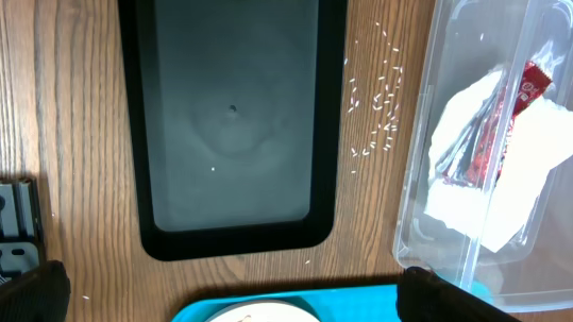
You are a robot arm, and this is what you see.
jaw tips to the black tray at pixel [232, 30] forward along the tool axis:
0.264 m.
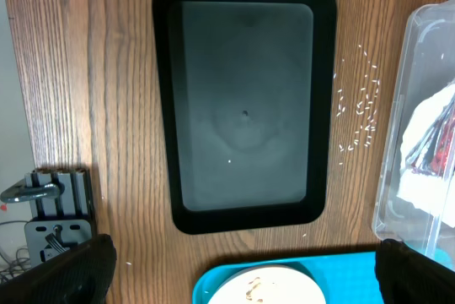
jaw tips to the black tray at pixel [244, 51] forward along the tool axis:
0.264 m.
